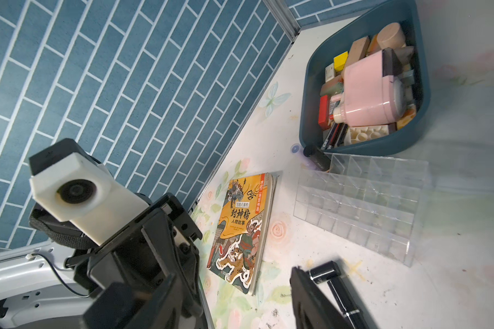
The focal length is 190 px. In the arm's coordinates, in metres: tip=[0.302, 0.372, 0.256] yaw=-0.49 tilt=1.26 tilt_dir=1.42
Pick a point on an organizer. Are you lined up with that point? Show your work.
Organizer: pixel (365, 206)
Spot straight below the gripper: (374, 306)
Offset right in the image ≈ 0.035 m (measured in the arm's xy plane; from this camera angle, the point appears left of the landing spot)
Offset up in the image ≈ 0.111 m
Image right, in the arm's axes = (cos(yaw), sin(yaw)) = (cos(-0.49), sin(-0.49)) = (0.882, -0.471)
Image up, in the arm's axes = (-sin(yaw), cos(yaw)) = (0.471, 0.882)
Move = offset right * image right + offset up * image up = 0.035 * (0.882, -0.471) + 0.111 * (0.471, 0.882) = (0.083, 0.081) m
New position = tip + move = (0.302, 0.372) + (0.083, 0.081) = (0.385, 0.453) m
Length of the move = sqrt(0.083^2 + 0.081^2) = 0.116 m
Lined up (within 0.02 m)? 0.116 >= 0.02, so no
